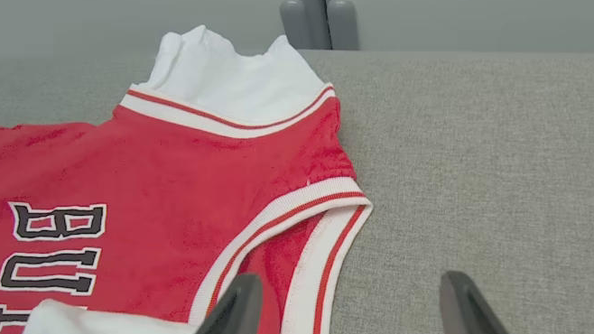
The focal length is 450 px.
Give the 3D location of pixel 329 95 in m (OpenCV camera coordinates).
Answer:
(0.020, -0.042, 0.282)

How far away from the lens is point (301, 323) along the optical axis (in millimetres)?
200

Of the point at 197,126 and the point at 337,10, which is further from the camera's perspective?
the point at 337,10

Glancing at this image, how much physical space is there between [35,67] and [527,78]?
430 millimetres

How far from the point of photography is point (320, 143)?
257mm

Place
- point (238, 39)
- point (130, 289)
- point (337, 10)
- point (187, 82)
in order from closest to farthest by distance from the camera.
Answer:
point (130, 289), point (187, 82), point (337, 10), point (238, 39)

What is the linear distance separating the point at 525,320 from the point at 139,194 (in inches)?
8.71

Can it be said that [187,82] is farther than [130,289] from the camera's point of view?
Yes

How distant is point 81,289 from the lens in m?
0.24

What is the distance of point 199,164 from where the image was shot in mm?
281

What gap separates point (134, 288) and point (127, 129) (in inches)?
4.62

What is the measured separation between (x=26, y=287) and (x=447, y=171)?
0.791 ft

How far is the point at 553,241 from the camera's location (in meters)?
0.21

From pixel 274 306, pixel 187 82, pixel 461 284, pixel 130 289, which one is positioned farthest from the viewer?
pixel 187 82

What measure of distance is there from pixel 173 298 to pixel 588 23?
25.46 inches

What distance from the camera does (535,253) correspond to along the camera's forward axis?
205 mm

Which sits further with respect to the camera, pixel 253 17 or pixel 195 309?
pixel 253 17

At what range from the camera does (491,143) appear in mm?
264

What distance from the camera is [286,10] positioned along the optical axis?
2.394 ft

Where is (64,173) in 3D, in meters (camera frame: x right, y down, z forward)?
(-0.147, 0.006, 0.300)

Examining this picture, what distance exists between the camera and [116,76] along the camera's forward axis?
1.348ft

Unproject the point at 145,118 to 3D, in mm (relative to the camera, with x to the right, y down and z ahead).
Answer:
(-98, -30, 312)

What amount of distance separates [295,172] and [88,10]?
747 mm
